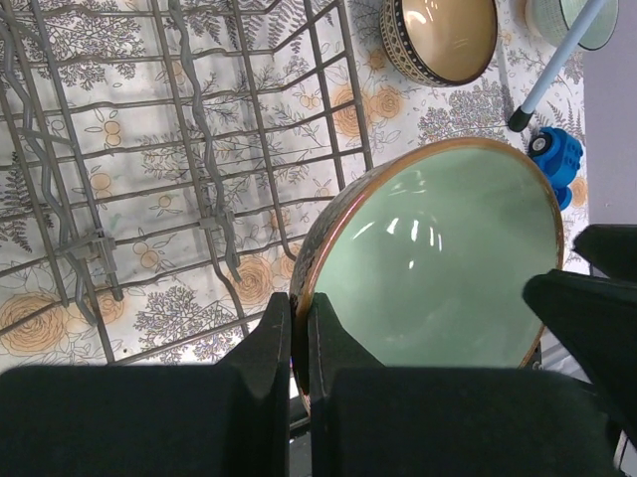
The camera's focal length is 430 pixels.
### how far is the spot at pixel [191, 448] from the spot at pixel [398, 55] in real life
36.4 centimeters.

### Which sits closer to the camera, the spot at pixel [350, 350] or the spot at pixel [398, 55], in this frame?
The spot at pixel [350, 350].

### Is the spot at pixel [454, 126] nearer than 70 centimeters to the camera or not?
Yes.

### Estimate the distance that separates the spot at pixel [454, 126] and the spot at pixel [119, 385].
45.6 centimeters.

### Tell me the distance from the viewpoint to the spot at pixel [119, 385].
3.3 centimeters.

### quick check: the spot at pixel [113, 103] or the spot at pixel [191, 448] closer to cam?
The spot at pixel [191, 448].

